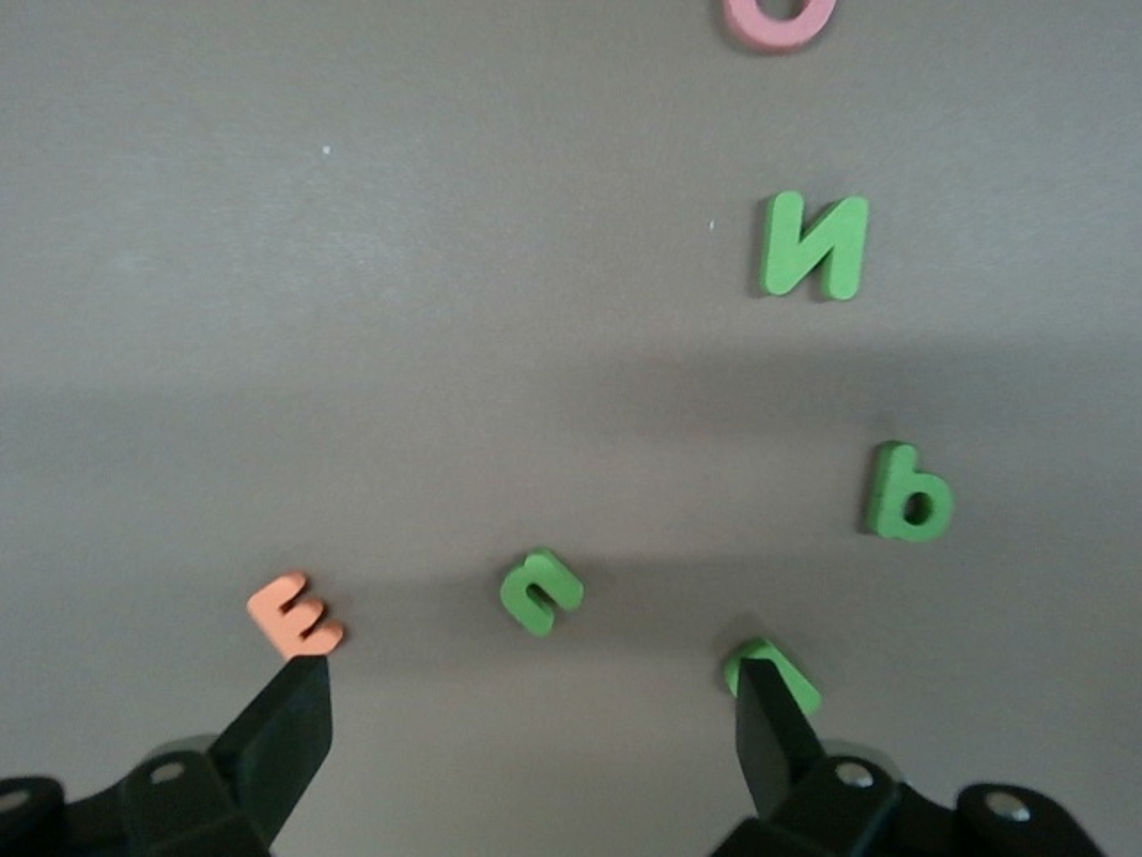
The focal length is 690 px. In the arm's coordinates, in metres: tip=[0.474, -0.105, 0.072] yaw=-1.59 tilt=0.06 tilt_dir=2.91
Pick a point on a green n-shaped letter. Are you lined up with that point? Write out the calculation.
Green n-shaped letter: pixel (516, 595)
Spot straight below the gripper: (549, 585)
Gap right in the image ≈ -0.012 m
Gap up in the image ≈ -0.003 m
Image right, in the arm's axes = (cos(yaw), sin(yaw)) = (cos(-1.59), sin(-1.59)) = (-0.019, -1.000)
Image up, in the arm's axes = (-sin(yaw), cos(yaw)) = (1.000, -0.019)
Move = gap right · image right + gap up · image up = -0.012 · (-0.019, -1.000) + (-0.003) · (1.000, -0.019) = (-0.003, 0.012) m
New position = tip + move = (0.474, -0.105) + (-0.003, 0.012) = (0.471, -0.093) m
Distance to move = √((-0.003)² + 0.012²) = 0.012 m
Lined up (within 0.02 m)? 0.012 < 0.02, so yes
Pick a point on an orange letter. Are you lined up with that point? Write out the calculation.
Orange letter: pixel (295, 616)
Spot straight below the gripper: (549, 585)
Gap right in the image ≈ -0.091 m
Gap up in the image ≈ -0.011 m
Image right, in the arm's axes = (cos(yaw), sin(yaw)) = (cos(-1.59), sin(-1.59)) = (-0.019, -1.000)
Image up, in the arm's axes = (-sin(yaw), cos(yaw)) = (1.000, -0.019)
Move = gap right · image right + gap up · image up = -0.091 · (-0.019, -1.000) + (-0.011) · (1.000, -0.019) = (-0.009, 0.091) m
New position = tip + move = (0.474, -0.105) + (-0.009, 0.091) = (0.465, -0.014) m
Distance to move = √((-0.009)² + 0.091²) = 0.091 m
Lined up (within 0.02 m)? 0.091 ≥ 0.02, so no
